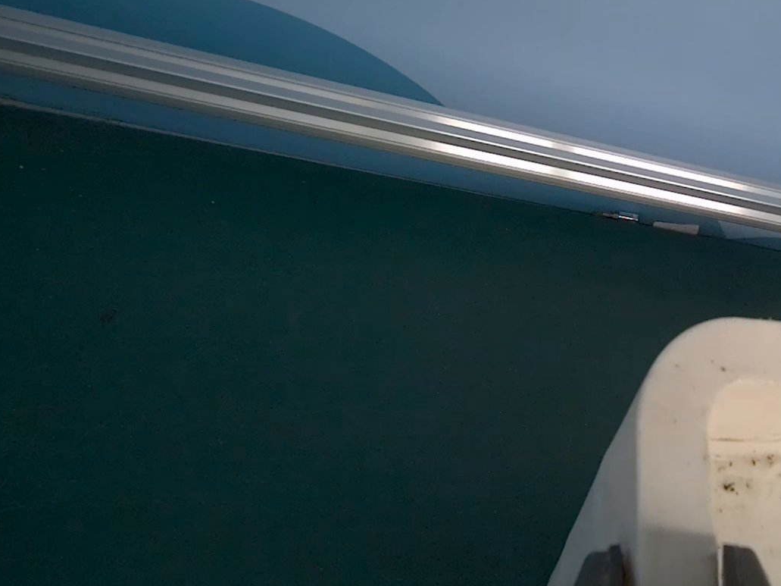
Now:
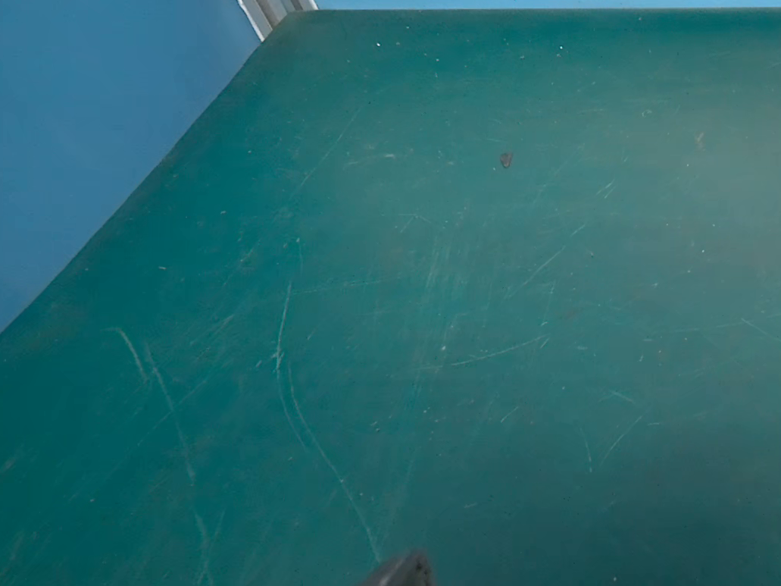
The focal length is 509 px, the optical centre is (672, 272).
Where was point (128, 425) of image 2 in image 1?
out of view
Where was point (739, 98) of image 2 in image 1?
[348, 264]
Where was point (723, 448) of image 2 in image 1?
[178, 567]
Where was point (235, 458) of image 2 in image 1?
out of view
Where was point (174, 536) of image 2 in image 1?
out of view
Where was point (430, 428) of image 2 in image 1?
out of view
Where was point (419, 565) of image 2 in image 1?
on the gripper
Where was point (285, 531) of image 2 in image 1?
out of view
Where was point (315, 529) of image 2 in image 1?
out of view
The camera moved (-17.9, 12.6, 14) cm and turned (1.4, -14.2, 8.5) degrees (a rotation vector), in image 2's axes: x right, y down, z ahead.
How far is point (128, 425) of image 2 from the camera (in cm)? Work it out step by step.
Same point in image 1: out of view, so can't triangulate
Estimated depth ~ 17.9 cm
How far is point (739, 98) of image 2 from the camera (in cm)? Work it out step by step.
Same point in image 1: (348, 264)
Lens distortion: small, but non-square pixels can throw off triangulation
Estimated depth ~ 29.1 cm
